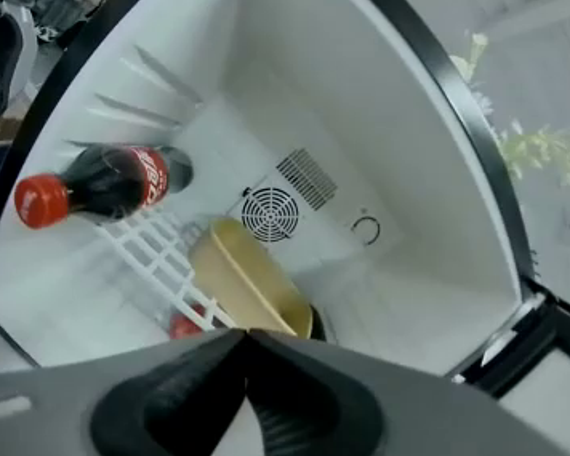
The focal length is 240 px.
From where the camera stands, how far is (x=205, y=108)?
0.289 m

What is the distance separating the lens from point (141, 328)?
12.73 inches

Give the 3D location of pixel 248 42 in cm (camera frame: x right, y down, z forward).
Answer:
(-3.4, -20.7, 22.4)

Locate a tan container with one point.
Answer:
(250, 276)

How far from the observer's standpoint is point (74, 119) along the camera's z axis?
0.367ft

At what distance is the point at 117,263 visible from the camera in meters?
0.346

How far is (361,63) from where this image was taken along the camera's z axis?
0.145m

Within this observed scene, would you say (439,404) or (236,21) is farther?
(236,21)

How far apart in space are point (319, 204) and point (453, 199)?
0.196 meters

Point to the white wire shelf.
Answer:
[154,266]

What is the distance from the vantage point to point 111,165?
0.136m

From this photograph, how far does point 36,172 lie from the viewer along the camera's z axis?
0.112 metres

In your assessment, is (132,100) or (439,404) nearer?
(439,404)

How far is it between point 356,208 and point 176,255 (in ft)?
0.861

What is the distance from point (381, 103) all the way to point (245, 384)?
20.4 cm

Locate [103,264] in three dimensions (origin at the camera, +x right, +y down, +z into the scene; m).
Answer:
(-0.287, 0.064, 0.320)

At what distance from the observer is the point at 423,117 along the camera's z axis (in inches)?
5.56

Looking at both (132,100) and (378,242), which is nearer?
(132,100)

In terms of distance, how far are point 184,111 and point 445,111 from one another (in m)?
0.268
